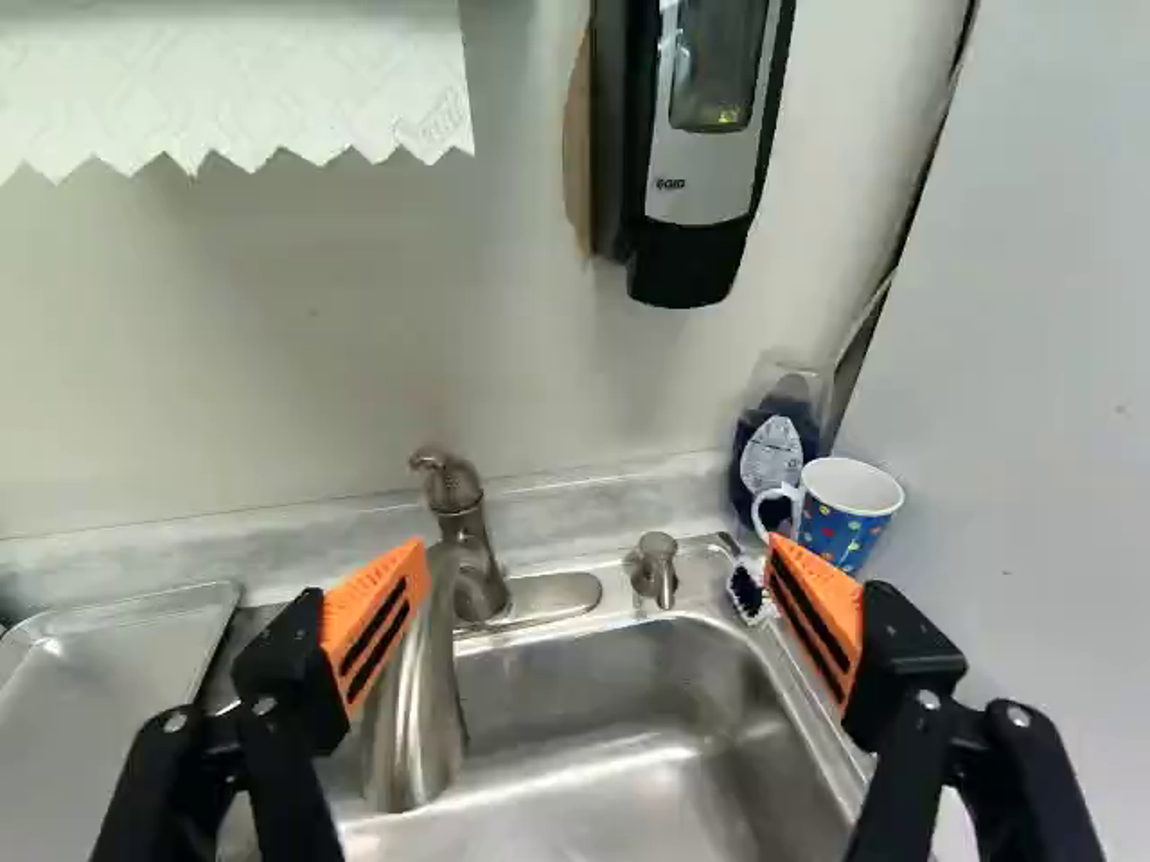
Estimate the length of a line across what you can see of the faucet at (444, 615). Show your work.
True size ≈ 23.3 cm
Endpoints: (409, 809), (472, 464)
Size in the image = √((472 − 409)² + (809 − 464)²) = 351 px
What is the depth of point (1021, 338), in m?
0.299
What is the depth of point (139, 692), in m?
0.387
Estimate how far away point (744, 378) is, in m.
0.498
